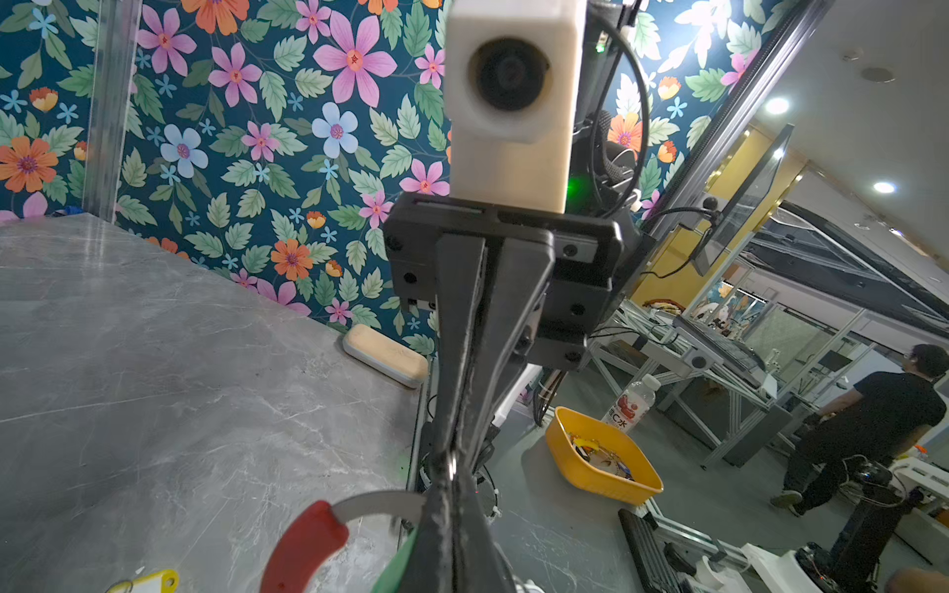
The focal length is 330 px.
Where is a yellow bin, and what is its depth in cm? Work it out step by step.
Pixel: (581, 474)
Opposite edges: (546, 436), (663, 485)
Size in the image = √((663 - 546)² + (485 - 436)²) = 127 px
True size ≈ 25.9 cm
Depth = focal length · true size / size in the image = 330 · 25.9 / 127 = 67.3 cm
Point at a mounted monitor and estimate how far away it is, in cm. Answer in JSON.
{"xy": [746, 200], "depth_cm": 55.0}
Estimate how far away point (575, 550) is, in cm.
52.9
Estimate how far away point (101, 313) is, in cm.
46.9
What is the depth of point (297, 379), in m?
0.545
